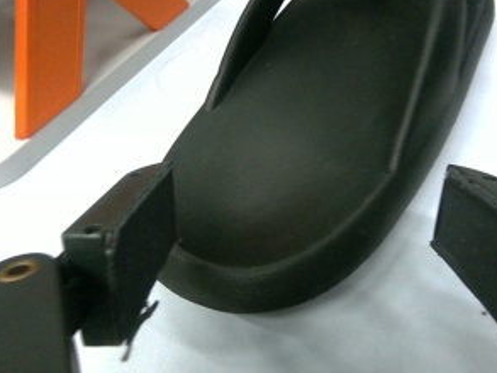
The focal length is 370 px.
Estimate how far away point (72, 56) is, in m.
0.186
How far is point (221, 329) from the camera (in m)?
0.119
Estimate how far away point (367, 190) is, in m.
0.121
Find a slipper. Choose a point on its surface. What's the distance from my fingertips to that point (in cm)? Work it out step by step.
Where the fingertips would meet: pixel (298, 190), depth ≈ 11.2 cm
Slipper: pixel (306, 148), depth ≈ 14.1 cm
Forward = object depth - fingertip depth = 14.1 - 11.2 = 2.9 cm
Right of the fingertips ≈ 0.5 cm
Down from the fingertips ≈ -1.4 cm
Distance = sqrt(forward^2 + right^2 + down^2) = sqrt(2.9^2 + 0.5^2 + (-1.4)^2) = 3.3 cm
